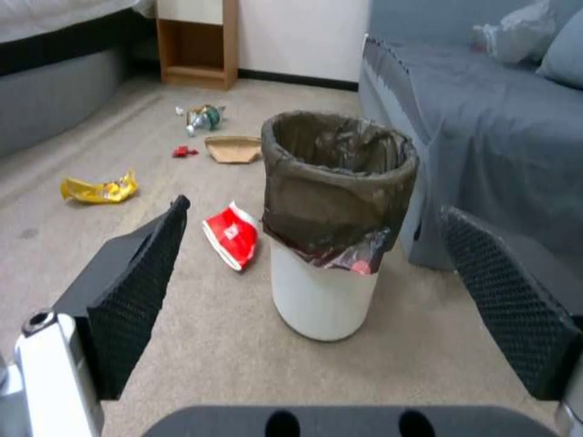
Input: Is point (451, 138) more than 80 centimetres from where the picture was taken? True or false?
Output: False.
Input: depth of point (96, 207)
(in centimeters) Round it.
Output: 77
Input: From the camera, how far is point (232, 287)? (in centimeters) Round it.
Output: 60
Input: Estimate the distance between the camera and point (497, 50). (in centimeters) Round it.
Output: 107
